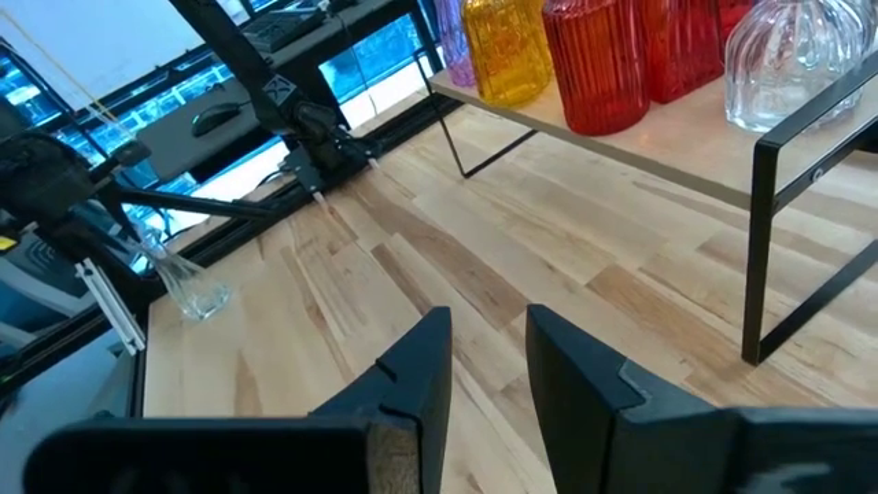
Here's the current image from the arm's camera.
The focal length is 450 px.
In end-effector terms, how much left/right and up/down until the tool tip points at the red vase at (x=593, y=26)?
Right 80 millimetres / up 88 millimetres
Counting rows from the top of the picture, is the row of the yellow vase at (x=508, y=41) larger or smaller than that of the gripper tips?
Smaller
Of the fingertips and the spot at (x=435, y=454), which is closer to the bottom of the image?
The spot at (x=435, y=454)
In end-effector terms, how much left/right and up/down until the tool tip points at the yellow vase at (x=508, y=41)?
Right 40 millimetres / up 87 millimetres
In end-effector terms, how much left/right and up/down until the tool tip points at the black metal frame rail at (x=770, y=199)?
Right 150 millimetres / up 2 millimetres
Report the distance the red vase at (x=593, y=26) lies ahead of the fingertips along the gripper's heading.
210 millimetres
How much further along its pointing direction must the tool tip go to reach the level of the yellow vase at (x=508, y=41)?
309 millimetres
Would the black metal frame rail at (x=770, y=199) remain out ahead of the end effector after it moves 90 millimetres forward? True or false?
True
